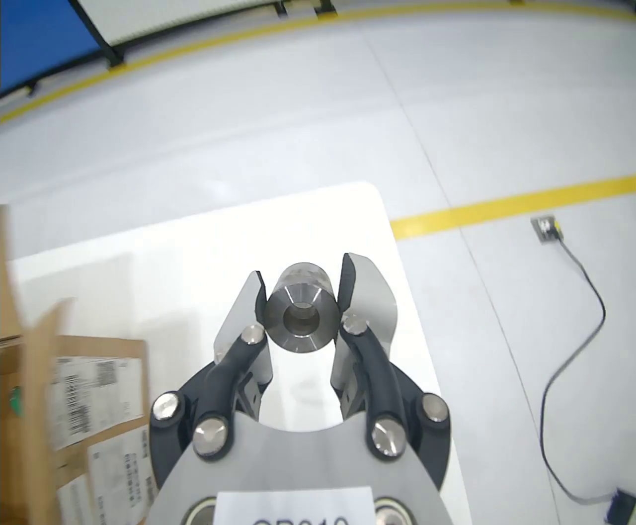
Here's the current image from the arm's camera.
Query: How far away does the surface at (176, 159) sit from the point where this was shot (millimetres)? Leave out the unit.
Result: 1179
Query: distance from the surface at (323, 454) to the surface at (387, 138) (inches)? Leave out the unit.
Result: 51.5
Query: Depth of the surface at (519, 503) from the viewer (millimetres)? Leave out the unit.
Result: 651
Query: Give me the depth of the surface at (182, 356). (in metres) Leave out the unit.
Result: 0.330
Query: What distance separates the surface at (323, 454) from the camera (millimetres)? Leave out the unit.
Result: 56
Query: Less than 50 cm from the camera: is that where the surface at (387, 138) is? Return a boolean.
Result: false
